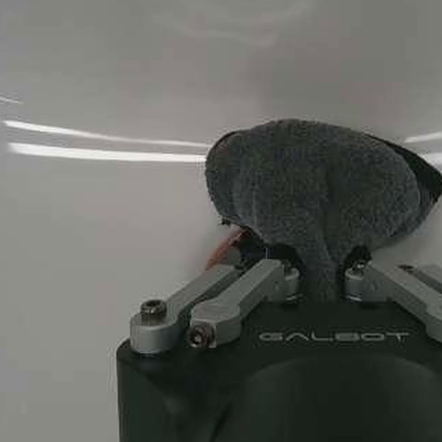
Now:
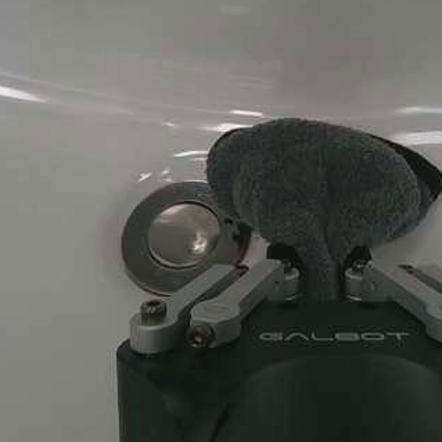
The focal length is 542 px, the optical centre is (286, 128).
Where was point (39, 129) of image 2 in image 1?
[100, 186]
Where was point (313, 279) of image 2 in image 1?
moved
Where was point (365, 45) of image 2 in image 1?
[441, 58]
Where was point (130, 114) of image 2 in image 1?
[194, 160]
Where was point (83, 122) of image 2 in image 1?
[146, 174]
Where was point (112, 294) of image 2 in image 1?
hidden
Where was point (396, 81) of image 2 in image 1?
out of view
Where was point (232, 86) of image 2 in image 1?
hidden
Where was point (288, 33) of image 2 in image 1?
[358, 56]
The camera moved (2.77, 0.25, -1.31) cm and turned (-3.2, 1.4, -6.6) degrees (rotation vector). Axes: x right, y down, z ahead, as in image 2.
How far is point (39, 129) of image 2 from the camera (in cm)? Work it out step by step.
Match in image 1: (100, 186)
Lens distortion: small
With the camera's turn undone = (100, 186) rotated by (3.2, -1.4, 6.6) degrees = (82, 133)
Shift in x = 82 − 39 = 43 px
Pixels from centre = 82 − 286 = -204 px
Depth = (focal length × move right − pixels from centre × move ahead) ÷ shift = (542 × 2.77 − (-204) × (-1.31)) ÷ 43 = (1501.34 − 267.24) ÷ 43 = 1234.1 ÷ 43 = 28.7 cm
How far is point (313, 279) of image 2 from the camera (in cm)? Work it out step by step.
Match in image 1: it moved, so can't triangulate
Depth ≈ 16.2 cm
